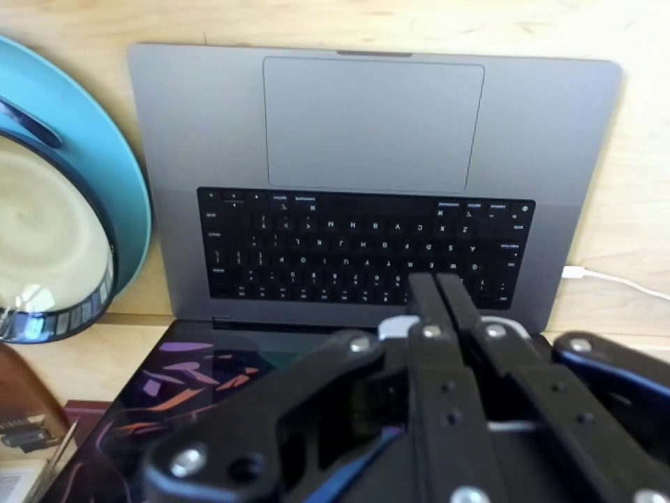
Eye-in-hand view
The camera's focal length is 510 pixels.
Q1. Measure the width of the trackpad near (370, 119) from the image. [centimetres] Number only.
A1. 9.7

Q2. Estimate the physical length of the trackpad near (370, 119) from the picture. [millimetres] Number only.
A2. 158

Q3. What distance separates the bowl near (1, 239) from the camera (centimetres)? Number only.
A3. 43.8

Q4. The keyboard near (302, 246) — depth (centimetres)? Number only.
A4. 44.5

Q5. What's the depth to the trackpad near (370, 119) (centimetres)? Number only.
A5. 38.9

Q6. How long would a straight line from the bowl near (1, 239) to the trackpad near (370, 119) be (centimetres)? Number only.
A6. 32.8

